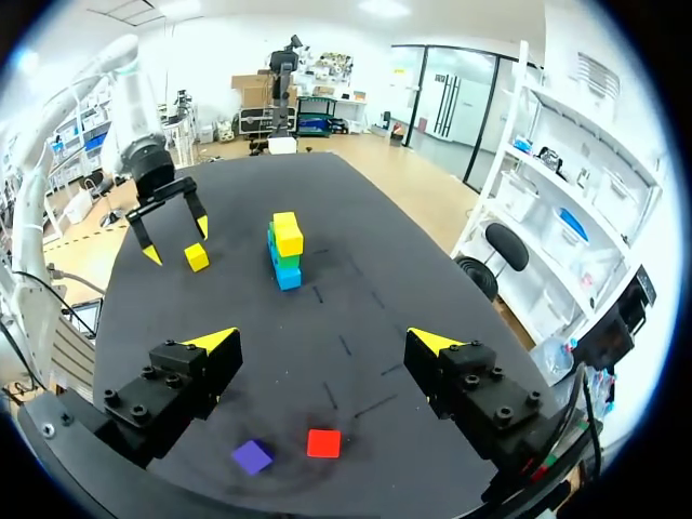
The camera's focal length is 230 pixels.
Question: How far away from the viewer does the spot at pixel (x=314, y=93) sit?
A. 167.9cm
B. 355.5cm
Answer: B.

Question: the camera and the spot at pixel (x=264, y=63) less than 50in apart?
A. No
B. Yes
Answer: A.

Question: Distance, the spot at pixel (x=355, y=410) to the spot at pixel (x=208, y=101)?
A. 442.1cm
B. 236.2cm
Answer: A.

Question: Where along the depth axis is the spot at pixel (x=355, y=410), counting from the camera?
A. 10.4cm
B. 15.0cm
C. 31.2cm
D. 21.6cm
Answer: D.

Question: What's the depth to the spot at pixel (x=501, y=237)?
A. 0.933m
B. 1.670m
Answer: A.

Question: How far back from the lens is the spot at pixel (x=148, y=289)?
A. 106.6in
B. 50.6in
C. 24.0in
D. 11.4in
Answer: D.

